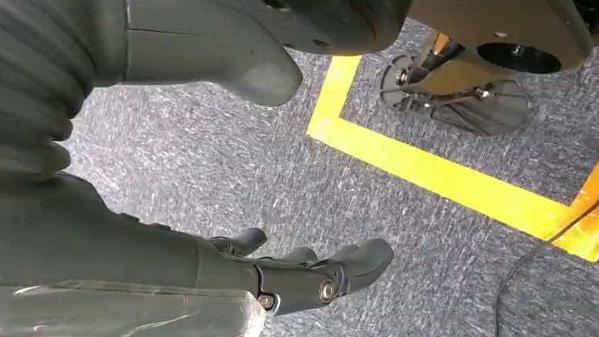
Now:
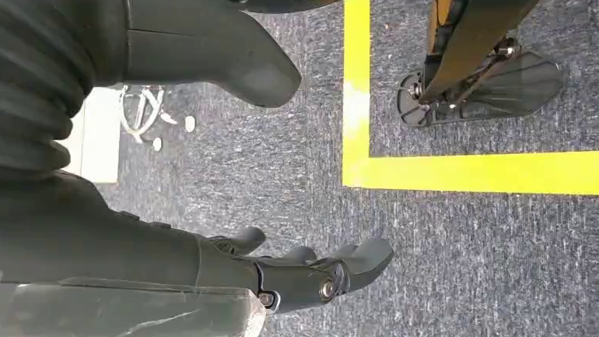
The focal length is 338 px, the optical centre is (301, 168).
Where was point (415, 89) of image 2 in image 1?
[402, 76]
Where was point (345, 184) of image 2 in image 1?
[308, 133]
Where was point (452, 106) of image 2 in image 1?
[427, 105]
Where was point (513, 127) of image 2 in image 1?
[470, 141]
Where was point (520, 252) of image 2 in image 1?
[428, 245]
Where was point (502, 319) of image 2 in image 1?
[393, 288]
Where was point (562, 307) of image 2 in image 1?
[439, 294]
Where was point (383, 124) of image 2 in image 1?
[362, 91]
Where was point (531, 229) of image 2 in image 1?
[444, 231]
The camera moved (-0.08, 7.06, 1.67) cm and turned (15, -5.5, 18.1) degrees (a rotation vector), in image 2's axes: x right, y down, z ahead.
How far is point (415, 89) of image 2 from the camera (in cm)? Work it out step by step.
In image 1: (402, 76)
Lens distortion: small
Corrected for the turn = (402, 76) rotated by (-15, 5.5, -18.1) degrees = (413, 133)
Parallax in y = 133 - 89 = 44 px
Pixels from centre = 133 - 168 = -35 px
Depth = (focal length × move down - pixels from centre × move ahead) / parallax = (338 × 7.06 - (-35) × 1.67) / 44 = (2386.28 - (-58.45)) / 44 = 2444.73 / 44 = 55.6 cm
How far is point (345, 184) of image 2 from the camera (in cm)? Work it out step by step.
In image 1: (308, 133)
Lens distortion: small
Corrected for the turn = (308, 133) rotated by (-15, 5.5, -18.1) degrees = (343, 215)
Parallax in y = 215 - 184 = 31 px
Pixels from centre = 215 - 168 = 47 px
Depth = (focal length × move down - pixels from centre × move ahead) / parallax = (338 × 7.06 - 47 × 1.67) / 31 = (2386.28 - 78.49) / 31 = 2307.79 / 31 = 74.4 cm
